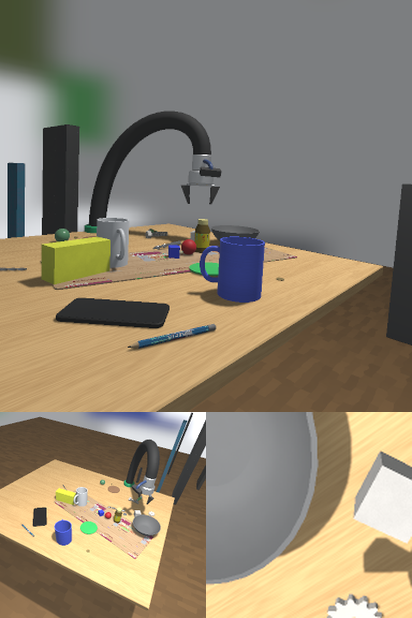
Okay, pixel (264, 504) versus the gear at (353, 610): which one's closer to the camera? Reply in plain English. In the depth comparison of pixel (264, 504) and the gear at (353, 610), the closer one is pixel (264, 504).
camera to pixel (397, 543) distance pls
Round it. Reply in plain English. Seen from the camera, pixel (397, 543) lies at a depth of 25 cm.
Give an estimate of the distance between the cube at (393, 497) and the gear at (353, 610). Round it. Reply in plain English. The cube at (393, 497) and the gear at (353, 610) sit about 11 cm from each other.
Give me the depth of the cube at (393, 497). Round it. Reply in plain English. From the viewpoint of this photo, the cube at (393, 497) is 20 cm away.
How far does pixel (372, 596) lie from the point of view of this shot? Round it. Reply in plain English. The range from the camera to pixel (372, 596) is 27 cm.
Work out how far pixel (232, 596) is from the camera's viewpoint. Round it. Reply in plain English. Seen from the camera, pixel (232, 596) lies at a depth of 29 cm.
